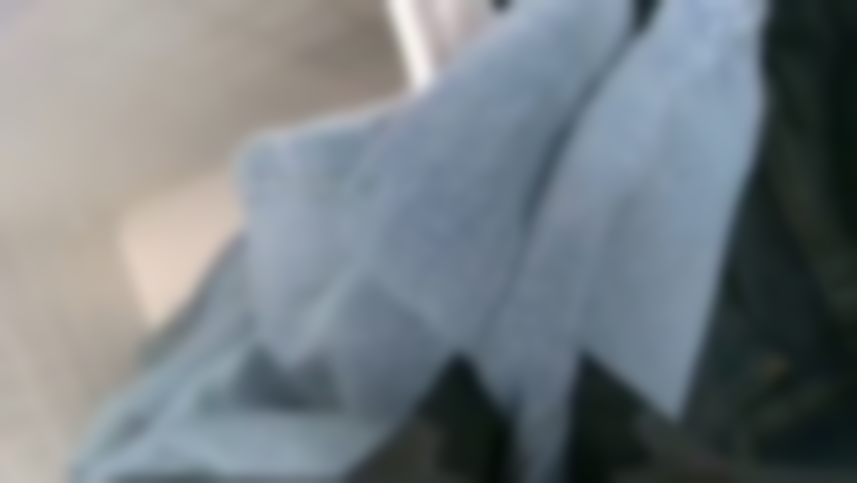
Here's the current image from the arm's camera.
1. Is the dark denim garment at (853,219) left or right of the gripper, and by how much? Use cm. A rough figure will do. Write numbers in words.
right: twenty centimetres
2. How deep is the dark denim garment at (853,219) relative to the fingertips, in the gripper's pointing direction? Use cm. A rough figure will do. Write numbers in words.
eighteen centimetres
